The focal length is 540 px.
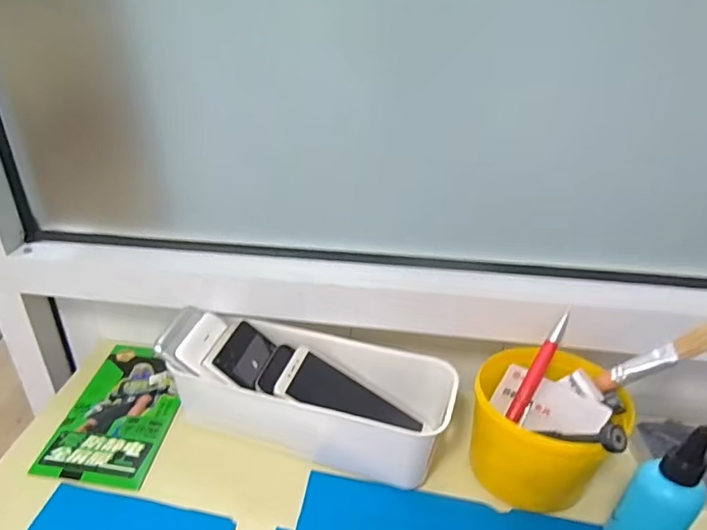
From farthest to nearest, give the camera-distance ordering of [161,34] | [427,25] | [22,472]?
[427,25]
[161,34]
[22,472]

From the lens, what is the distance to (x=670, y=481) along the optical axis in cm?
36.4

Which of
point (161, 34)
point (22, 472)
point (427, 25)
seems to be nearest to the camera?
point (22, 472)

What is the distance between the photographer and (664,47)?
75.6cm

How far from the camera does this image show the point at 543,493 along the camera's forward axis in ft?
1.413

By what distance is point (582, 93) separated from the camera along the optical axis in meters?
0.790

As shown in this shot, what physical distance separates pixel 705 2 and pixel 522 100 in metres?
0.202

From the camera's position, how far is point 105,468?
43.6 centimetres

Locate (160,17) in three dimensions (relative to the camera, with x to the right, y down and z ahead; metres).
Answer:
(-0.237, -0.296, 0.664)

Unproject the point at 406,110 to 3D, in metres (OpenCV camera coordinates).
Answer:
(0.063, -0.204, 0.782)

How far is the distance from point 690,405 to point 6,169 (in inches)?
27.56

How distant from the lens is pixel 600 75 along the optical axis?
777mm

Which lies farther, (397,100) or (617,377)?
(397,100)

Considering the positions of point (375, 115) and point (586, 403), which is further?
point (375, 115)

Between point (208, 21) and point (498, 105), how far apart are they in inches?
15.60

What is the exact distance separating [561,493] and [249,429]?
10.35 inches

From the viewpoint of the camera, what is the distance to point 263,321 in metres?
0.517

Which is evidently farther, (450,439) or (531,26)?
(531,26)

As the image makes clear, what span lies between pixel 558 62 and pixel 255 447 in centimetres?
62.3

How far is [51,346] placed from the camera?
0.592m

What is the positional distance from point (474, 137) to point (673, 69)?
0.763ft

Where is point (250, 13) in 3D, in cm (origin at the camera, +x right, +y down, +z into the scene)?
(-13.5, -31.0, 70.5)

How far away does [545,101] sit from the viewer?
79.5 centimetres
